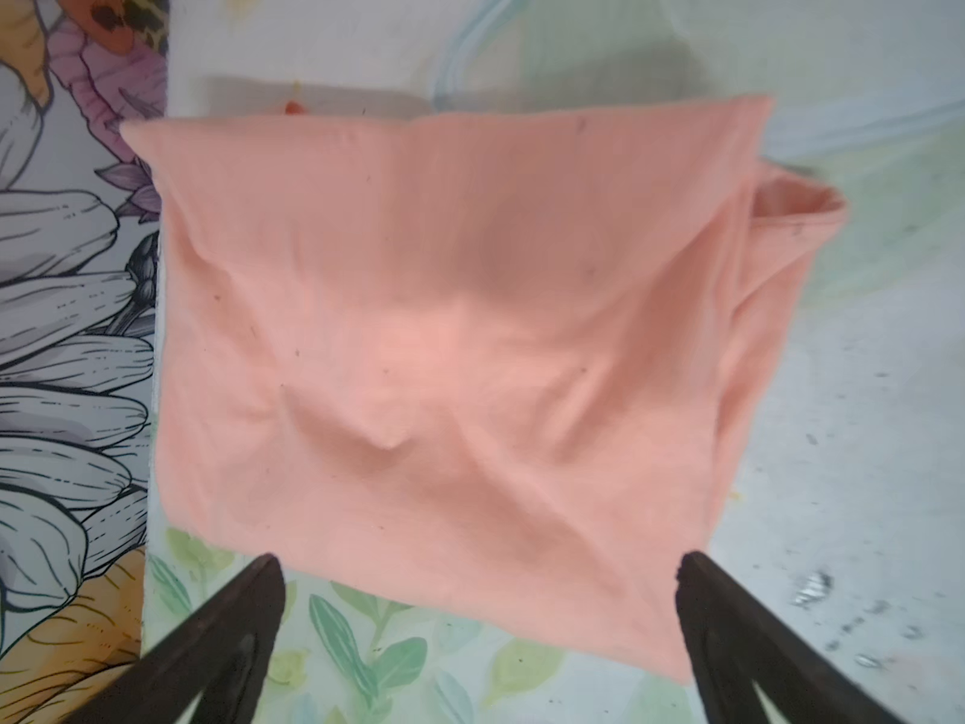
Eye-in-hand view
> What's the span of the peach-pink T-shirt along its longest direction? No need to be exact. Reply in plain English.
I'd guess 28 cm.
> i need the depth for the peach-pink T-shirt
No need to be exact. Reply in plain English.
Roughly 18 cm.
